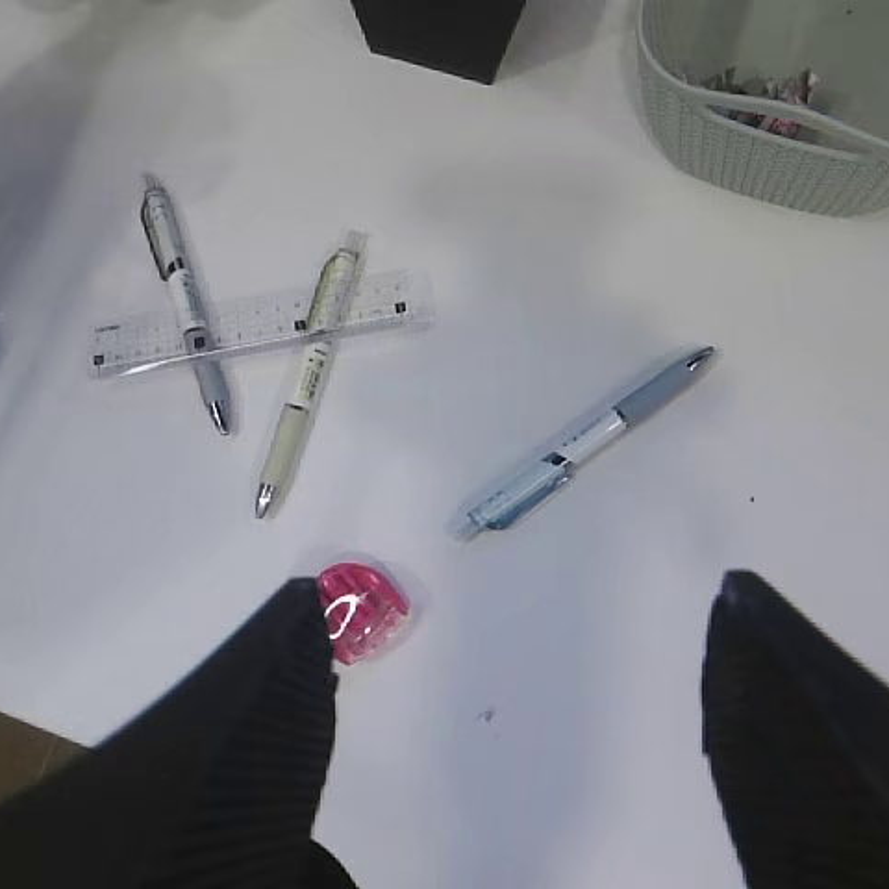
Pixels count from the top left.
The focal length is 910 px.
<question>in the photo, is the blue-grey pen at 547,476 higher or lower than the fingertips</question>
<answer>Higher.</answer>
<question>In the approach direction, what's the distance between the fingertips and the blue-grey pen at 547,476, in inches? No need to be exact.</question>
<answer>10 inches.</answer>
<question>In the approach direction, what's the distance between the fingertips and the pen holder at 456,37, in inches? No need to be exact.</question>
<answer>15 inches.</answer>
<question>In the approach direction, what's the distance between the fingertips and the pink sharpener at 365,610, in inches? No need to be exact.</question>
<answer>9 inches.</answer>
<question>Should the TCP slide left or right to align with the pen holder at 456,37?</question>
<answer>Left.</answer>
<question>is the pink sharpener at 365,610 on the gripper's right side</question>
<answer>No.</answer>
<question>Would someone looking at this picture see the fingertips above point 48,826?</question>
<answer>Yes.</answer>
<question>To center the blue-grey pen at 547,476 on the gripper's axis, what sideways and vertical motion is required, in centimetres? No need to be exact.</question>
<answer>Right: 2 centimetres; down: 13 centimetres.</answer>
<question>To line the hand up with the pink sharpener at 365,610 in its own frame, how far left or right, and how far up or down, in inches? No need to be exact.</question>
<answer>Left: 2 inches; down: 7 inches.</answer>
